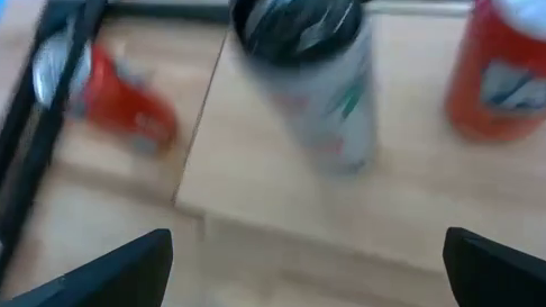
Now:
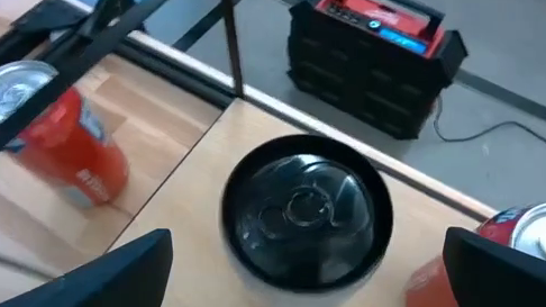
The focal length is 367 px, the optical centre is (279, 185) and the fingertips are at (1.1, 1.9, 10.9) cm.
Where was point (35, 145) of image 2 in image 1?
[94, 105]
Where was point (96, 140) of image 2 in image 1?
[138, 87]
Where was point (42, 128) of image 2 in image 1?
[92, 88]
